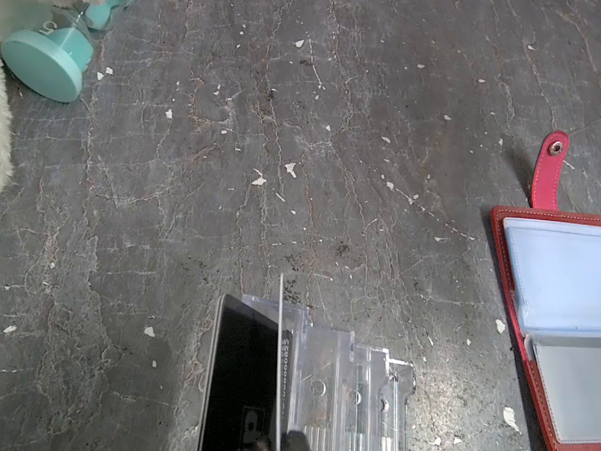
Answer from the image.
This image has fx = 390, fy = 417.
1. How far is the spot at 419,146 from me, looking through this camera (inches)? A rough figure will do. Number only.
12
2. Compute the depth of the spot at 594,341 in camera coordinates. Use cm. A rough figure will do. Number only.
26
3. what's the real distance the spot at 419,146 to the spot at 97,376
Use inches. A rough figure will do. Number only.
10
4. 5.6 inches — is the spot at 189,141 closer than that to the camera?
no
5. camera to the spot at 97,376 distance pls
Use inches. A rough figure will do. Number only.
8
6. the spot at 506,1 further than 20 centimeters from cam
yes
